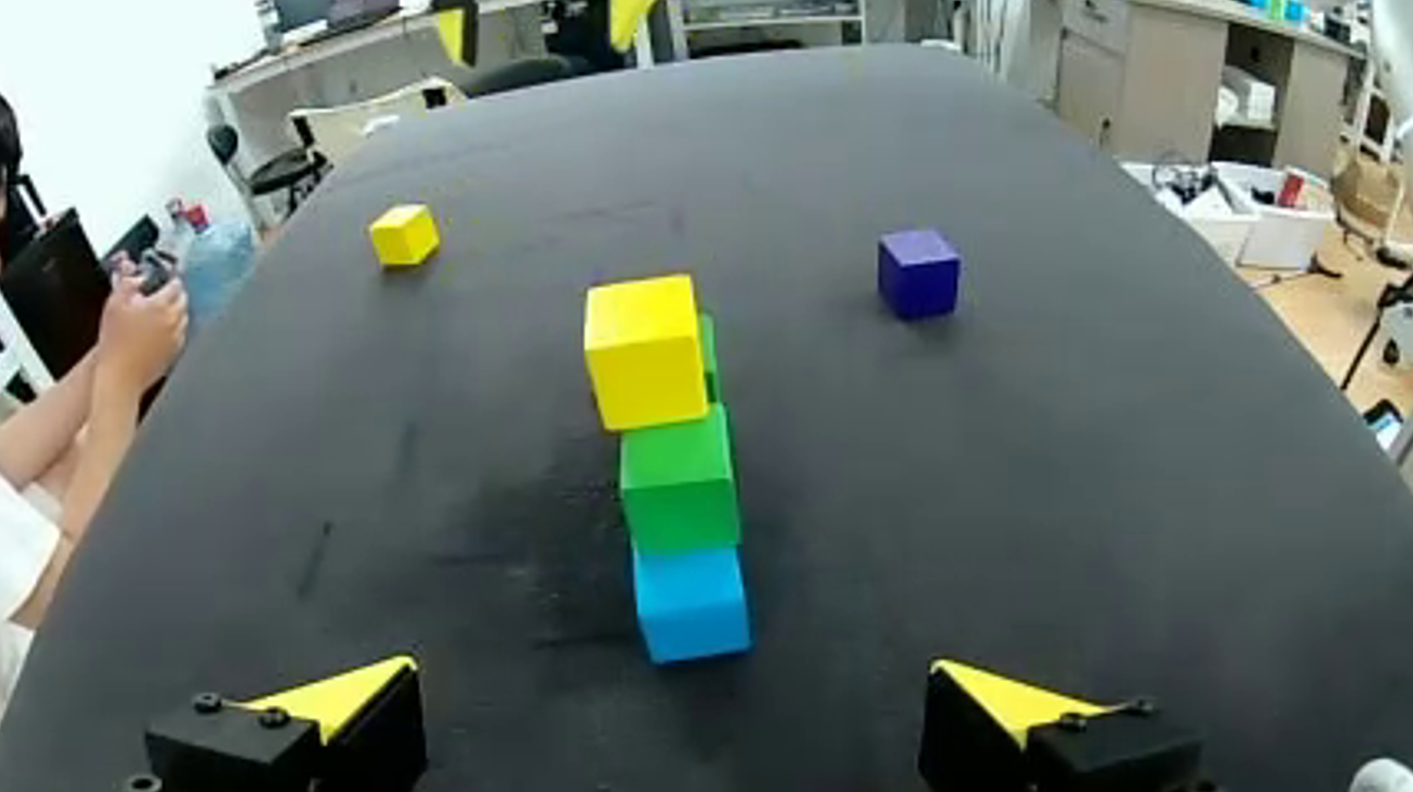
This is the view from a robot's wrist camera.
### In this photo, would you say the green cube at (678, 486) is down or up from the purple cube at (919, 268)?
down

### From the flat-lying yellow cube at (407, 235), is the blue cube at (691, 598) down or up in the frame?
down

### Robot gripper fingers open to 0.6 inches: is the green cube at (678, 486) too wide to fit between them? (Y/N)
Y.

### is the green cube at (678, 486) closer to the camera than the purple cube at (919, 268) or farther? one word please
closer

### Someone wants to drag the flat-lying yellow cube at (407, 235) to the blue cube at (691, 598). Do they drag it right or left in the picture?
right

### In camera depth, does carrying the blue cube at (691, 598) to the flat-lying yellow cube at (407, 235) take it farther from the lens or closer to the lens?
farther

